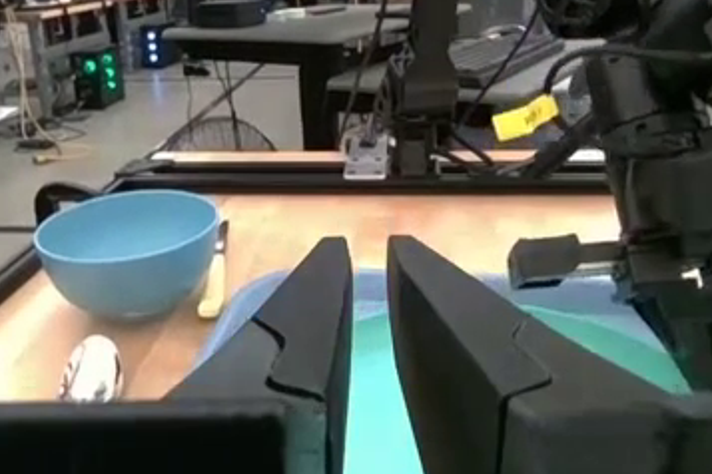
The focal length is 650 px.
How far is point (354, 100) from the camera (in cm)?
114.5
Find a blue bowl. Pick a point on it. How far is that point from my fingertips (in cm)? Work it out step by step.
Where the fingertips would meet: at (360, 257), depth ≈ 11.0 cm
Blue bowl: at (116, 267), depth ≈ 47.8 cm
Forward = object depth - fingertip depth = 47.8 - 11.0 = 36.8 cm
Right of the fingertips ≈ -14.6 cm
Down from the fingertips ≈ 7.2 cm
Total distance = sqrt(forward^2 + right^2 + down^2) = sqrt(36.8^2 + (-14.6)^2 + 7.2^2) = 40.2 cm
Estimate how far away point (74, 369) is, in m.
0.434
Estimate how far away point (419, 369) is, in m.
0.086
